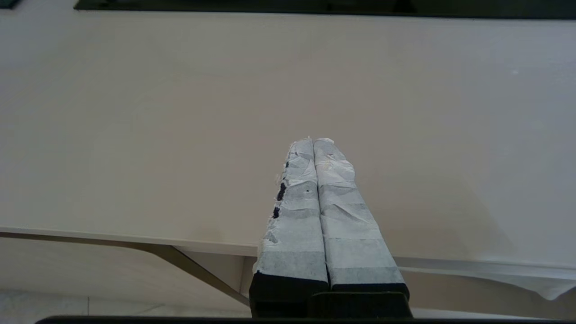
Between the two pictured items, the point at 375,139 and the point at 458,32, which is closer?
the point at 375,139

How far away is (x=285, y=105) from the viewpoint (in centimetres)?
28.6

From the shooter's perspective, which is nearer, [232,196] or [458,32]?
[232,196]

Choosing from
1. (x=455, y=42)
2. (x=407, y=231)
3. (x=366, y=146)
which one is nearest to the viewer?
(x=407, y=231)

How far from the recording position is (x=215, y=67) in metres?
0.314

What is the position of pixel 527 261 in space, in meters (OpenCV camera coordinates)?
(0.173, 0.069, 0.207)

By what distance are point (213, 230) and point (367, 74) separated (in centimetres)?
21.7

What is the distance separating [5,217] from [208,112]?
0.188 meters

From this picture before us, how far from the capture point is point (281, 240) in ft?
0.273

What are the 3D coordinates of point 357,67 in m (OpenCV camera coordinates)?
(0.073, -0.105, 0.308)

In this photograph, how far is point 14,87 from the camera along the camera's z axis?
12.15 inches

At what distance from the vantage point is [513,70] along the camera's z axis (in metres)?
0.299

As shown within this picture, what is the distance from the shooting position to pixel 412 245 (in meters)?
0.216

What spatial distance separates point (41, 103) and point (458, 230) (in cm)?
40.9

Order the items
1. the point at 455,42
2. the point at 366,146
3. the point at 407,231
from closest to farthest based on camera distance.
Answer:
the point at 407,231, the point at 366,146, the point at 455,42

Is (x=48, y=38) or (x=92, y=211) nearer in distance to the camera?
(x=92, y=211)

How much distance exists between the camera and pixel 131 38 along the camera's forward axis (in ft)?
1.119

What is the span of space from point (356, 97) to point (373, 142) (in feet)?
0.177

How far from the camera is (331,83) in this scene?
0.978 ft

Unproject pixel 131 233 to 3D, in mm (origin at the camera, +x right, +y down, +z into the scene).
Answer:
(-124, 53, 228)

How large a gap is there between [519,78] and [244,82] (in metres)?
0.282

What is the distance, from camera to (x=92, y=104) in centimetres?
29.4

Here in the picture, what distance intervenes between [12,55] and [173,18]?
18.6 centimetres
